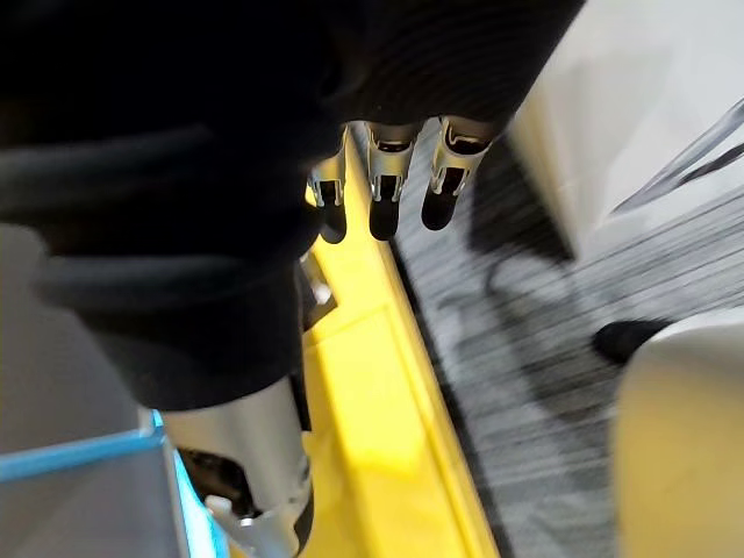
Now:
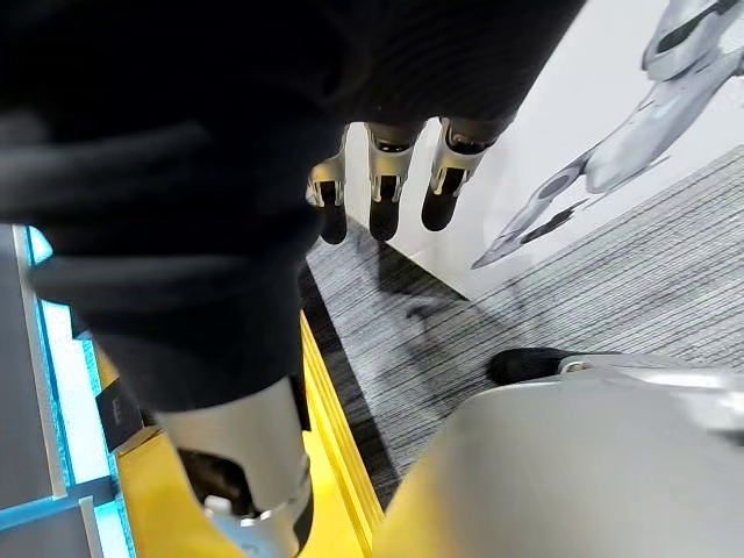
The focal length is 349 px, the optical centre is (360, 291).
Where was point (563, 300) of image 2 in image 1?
[699, 267]
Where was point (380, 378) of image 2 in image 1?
[463, 344]
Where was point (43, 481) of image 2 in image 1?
[131, 413]
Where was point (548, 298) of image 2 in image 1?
[680, 263]
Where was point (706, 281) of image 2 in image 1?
out of view
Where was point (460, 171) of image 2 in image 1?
on the gripper
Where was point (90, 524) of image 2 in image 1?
[171, 458]
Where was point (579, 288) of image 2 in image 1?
[722, 253]
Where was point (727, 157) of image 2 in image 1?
out of view
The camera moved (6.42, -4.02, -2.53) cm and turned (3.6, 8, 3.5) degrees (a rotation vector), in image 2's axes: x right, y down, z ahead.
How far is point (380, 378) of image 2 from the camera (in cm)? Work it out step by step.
In image 1: (463, 344)
Lens distortion: small
With the camera's turn undone = (463, 344) rotated by (-3.6, -8, -3.5) degrees = (416, 360)
Shift in x = 416 - 380 = 36 px
Pixels from centre = 416 - 360 = 56 px
Depth = (focal length * move right - pixels from centre * move ahead) / shift = (349 * 6.42 - 56 * (-2.53)) / 36 = (2240.58 - (-141.68)) / 36 = 2382.26 / 36 = 66.2 cm
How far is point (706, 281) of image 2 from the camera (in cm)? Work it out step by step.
In image 1: out of view, so can't triangulate
Depth: about 45.8 cm
